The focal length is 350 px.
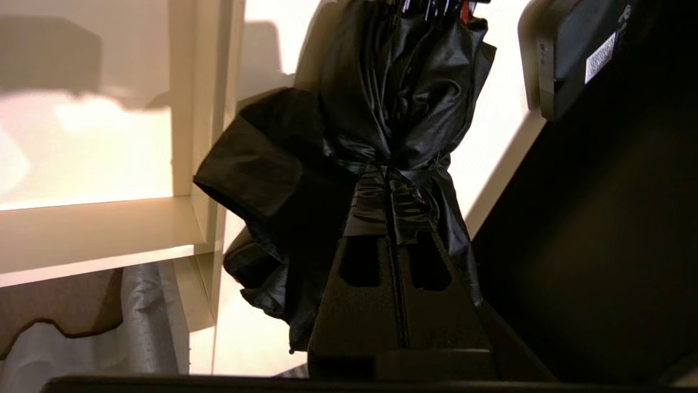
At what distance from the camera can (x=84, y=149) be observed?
0.821ft

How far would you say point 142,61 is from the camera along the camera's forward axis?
0.762 feet

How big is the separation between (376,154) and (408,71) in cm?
3.2

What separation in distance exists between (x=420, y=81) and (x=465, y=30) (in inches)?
1.01

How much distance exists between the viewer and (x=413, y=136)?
131 millimetres

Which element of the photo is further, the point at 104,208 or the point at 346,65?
the point at 104,208

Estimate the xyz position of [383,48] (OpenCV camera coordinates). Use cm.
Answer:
(1.1, -5.3, 12.5)

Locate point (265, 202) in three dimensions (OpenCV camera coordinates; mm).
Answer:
(-35, 2, 144)

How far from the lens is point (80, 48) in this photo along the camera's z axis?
0.698 feet

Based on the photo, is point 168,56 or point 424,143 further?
point 168,56

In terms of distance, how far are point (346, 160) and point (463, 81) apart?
54 mm

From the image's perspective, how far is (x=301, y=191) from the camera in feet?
0.47

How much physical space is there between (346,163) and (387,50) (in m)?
0.04

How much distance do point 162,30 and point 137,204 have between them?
143 millimetres

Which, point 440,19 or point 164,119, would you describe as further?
point 164,119

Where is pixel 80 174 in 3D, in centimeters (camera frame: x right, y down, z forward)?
(-20.4, -1.8, 26.1)

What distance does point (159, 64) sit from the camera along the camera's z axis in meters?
0.24

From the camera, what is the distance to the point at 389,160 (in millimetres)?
135

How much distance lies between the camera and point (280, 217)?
5.75 inches

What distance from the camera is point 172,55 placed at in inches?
9.36

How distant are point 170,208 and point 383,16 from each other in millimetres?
249
